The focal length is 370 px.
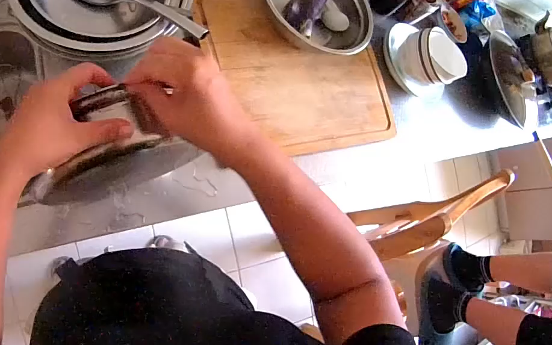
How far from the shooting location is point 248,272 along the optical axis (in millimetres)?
1471

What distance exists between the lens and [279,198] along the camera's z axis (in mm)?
332

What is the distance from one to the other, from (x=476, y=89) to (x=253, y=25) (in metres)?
0.886

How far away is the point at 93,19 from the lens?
0.540 meters

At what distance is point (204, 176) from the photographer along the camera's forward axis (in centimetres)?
61.3

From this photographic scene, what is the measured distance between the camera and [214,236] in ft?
4.624

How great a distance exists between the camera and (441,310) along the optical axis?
953 millimetres

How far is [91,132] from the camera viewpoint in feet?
0.930

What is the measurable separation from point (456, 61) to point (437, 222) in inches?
15.39

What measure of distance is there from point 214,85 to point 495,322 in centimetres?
87.4

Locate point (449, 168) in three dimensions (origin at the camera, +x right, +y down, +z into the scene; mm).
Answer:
(1082, -58, 2101)

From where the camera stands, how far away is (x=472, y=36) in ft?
3.486

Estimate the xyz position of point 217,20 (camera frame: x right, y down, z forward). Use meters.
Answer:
(-0.091, -0.273, 0.613)

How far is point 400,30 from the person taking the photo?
32.50 inches

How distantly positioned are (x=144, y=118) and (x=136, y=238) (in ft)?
3.498

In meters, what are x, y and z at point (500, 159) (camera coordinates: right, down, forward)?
(1.647, -0.153, 2.314)
